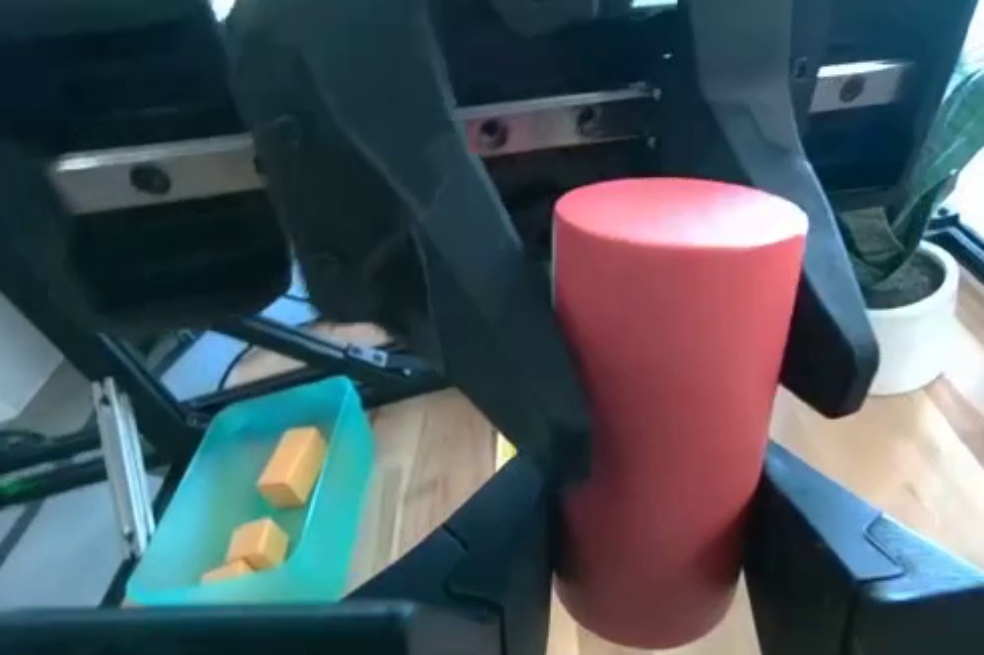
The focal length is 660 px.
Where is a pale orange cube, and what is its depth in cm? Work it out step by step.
Pixel: (293, 466)
Opposite edges: (275, 506), (314, 427)
Span in pixels = sqrt((314 - 275)^2 + (506 - 427)^2) = 88 px
Actual span: about 7.1 cm
Distance = focal length * actual span / span in pixels = 660 * 7.1 / 88 = 53.2 cm
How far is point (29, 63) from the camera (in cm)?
9.6
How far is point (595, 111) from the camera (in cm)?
11.7
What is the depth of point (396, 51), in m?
0.088
